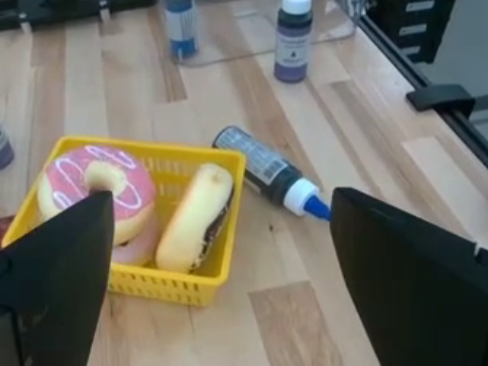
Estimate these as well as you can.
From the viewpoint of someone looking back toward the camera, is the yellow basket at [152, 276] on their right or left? Right.
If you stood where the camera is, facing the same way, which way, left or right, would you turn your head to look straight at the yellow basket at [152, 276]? Left.
